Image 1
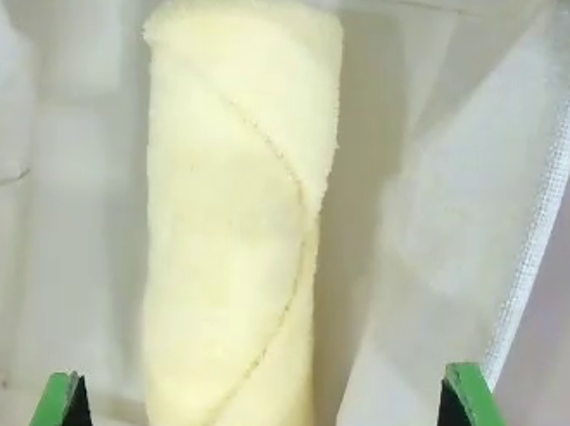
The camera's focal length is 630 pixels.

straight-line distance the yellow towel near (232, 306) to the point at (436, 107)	11.8 cm
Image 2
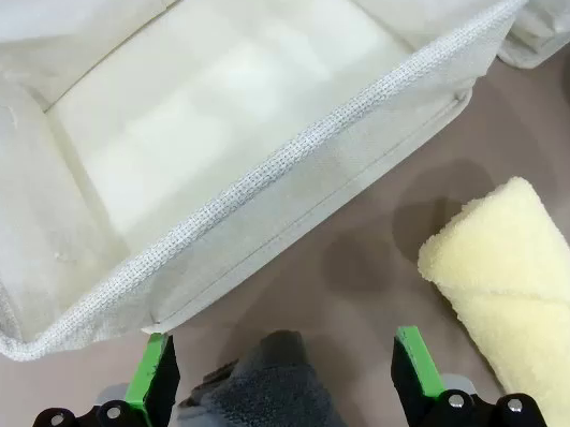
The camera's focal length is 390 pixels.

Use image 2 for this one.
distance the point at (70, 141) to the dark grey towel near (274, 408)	23.9 cm
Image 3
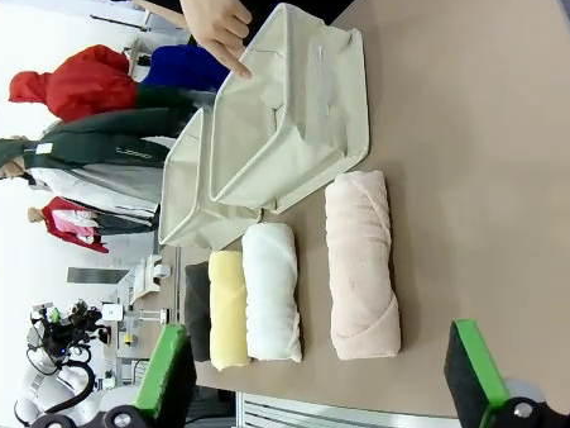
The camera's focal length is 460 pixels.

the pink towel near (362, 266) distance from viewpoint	49.3 cm
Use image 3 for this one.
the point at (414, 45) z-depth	53.5 cm
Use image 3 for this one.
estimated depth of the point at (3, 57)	420.9 cm
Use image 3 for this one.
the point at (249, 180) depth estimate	66.4 cm
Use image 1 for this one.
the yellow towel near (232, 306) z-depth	24.3 cm
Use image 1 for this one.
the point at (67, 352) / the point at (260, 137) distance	17.7 cm
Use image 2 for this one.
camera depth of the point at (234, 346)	23.4 cm
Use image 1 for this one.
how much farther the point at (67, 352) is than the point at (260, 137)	9.6 cm
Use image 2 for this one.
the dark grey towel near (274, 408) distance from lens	15.9 cm
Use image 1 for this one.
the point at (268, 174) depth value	22.7 cm
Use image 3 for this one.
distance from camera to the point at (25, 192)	443.3 cm
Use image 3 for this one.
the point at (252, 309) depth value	68.2 cm
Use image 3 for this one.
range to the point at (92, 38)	425.3 cm
